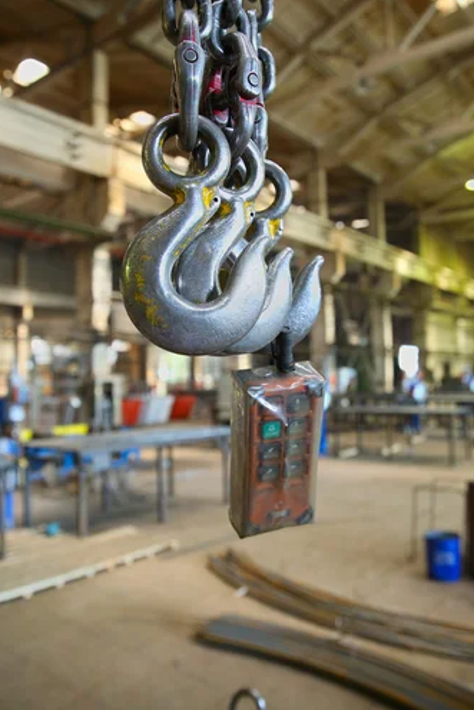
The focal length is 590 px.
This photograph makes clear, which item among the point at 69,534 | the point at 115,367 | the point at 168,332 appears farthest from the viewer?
the point at 115,367

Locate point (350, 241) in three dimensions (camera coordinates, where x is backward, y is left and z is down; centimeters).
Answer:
(-1490, -290, -292)

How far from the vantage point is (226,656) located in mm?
3716

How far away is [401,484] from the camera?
9.17 meters

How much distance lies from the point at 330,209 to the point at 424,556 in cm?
1545

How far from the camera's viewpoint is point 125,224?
12238 mm

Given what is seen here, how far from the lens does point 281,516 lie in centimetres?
96

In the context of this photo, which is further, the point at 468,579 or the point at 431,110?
the point at 431,110

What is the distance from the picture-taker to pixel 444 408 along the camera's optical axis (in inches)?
409

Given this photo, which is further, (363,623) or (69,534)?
(69,534)

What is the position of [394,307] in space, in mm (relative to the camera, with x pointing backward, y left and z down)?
(-20822, -5627, -1718)

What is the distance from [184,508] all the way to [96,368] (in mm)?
2543

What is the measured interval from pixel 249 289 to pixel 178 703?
310 cm

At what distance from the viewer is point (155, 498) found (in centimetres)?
854

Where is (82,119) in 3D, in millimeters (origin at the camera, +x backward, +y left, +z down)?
(-9893, 2632, -4011)

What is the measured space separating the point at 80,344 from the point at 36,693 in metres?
7.26

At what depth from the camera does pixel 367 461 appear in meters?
11.7

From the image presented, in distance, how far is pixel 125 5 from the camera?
9277 millimetres

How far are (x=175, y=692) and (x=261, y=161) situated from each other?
10.7 ft

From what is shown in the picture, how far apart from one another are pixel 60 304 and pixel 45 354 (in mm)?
4822

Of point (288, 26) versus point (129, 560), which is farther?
point (288, 26)

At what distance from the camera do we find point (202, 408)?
15916 millimetres

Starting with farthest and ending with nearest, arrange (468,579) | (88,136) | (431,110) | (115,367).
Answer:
(115,367)
(431,110)
(88,136)
(468,579)
